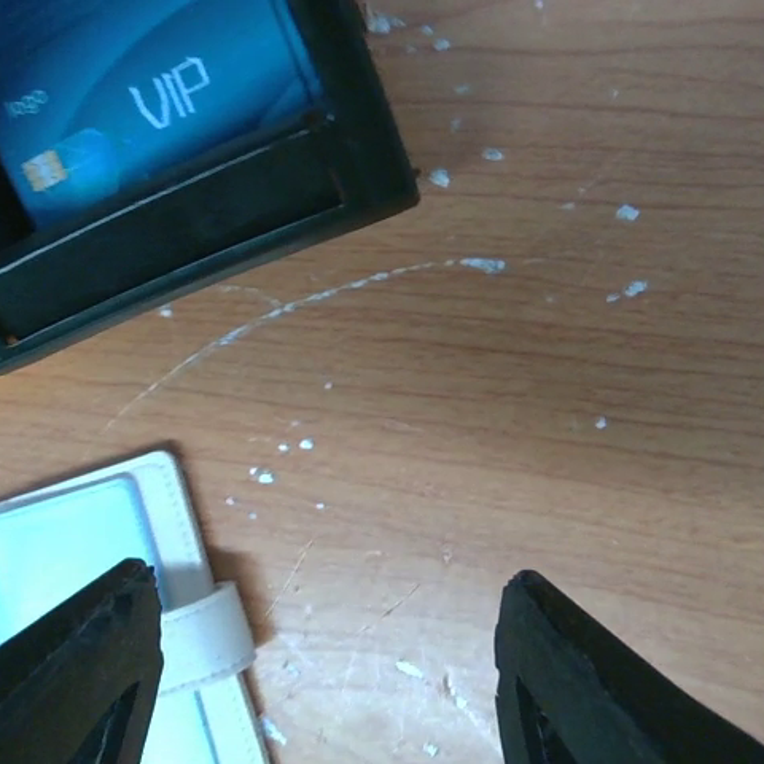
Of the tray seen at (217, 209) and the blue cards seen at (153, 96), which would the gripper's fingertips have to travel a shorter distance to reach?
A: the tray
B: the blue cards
A
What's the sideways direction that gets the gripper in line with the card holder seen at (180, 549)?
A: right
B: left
B
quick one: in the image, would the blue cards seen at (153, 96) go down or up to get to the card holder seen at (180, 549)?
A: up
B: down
B
